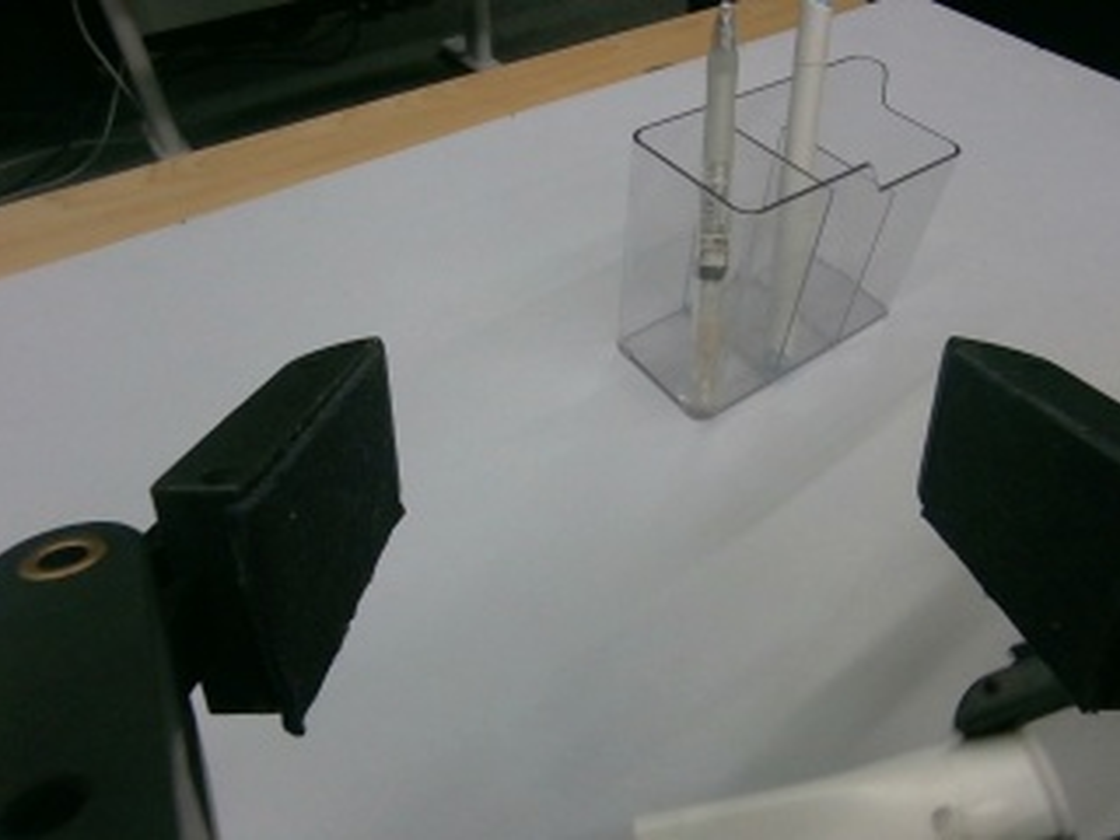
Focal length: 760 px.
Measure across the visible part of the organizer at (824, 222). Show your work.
Actual size ≈ 14.7 cm
Edges: (620, 305), (926, 127)
Size in the image = √((926 - 620)² + (305 - 127)²) = 354 px
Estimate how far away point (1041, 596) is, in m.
0.086
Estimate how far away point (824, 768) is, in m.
0.226
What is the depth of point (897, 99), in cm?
51.4
